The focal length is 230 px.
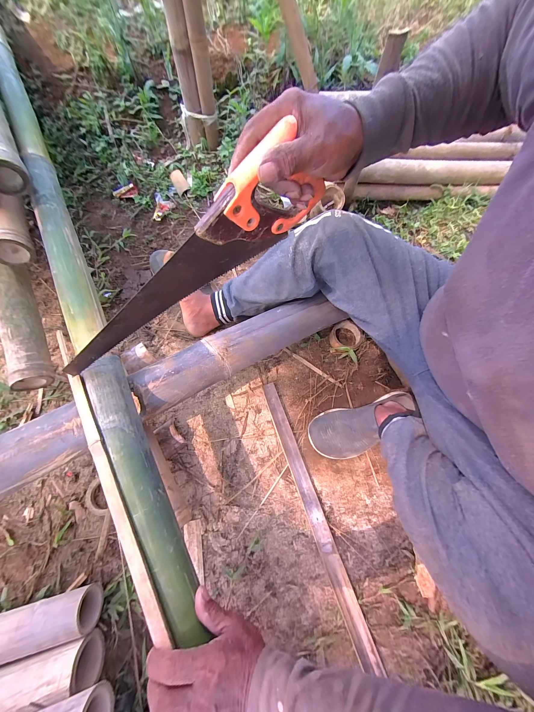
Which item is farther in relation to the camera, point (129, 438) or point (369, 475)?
point (369, 475)

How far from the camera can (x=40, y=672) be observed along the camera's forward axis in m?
0.364

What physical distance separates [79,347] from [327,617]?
0.673m

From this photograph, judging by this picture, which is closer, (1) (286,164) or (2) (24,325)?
(1) (286,164)

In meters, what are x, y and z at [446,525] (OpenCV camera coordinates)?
(0.198, 0.187, 0.255)

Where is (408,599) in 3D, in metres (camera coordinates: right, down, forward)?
(0.276, 0.474, 0.449)

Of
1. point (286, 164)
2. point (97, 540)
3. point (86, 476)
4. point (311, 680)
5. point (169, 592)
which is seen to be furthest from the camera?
point (86, 476)

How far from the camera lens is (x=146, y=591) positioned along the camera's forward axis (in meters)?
0.288

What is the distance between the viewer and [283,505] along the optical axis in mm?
502

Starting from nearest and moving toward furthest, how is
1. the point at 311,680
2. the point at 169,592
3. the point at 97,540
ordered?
1. the point at 311,680
2. the point at 169,592
3. the point at 97,540

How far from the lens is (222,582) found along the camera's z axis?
0.453 meters

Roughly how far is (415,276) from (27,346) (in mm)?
786

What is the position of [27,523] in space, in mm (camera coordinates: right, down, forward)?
(-536, 376, 517)

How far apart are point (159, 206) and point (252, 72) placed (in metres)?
0.623

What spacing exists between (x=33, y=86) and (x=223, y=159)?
2.756ft

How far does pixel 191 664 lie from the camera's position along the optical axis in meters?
0.254

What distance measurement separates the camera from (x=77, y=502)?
0.521 meters

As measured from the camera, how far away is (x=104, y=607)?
1.440 feet

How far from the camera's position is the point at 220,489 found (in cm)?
51.8

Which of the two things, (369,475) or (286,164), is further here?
(369,475)

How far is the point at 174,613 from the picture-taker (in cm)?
28.8

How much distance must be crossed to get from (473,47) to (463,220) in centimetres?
78.5

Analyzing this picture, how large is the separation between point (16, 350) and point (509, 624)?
799 mm
